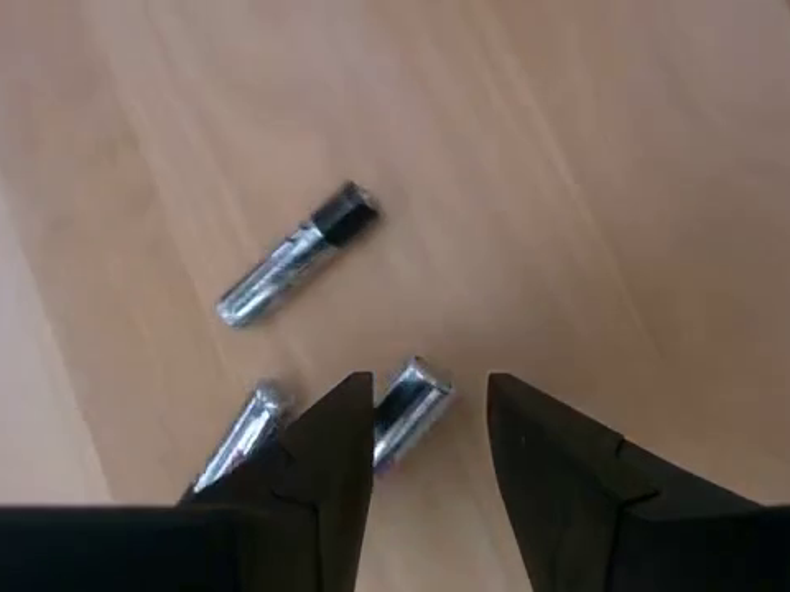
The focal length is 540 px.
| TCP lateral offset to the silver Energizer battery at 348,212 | left 2.0 cm |
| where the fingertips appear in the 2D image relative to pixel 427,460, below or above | above |
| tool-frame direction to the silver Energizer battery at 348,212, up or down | up |
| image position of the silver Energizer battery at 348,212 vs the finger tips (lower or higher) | higher |
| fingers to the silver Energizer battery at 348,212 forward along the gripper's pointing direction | 1.8 cm |
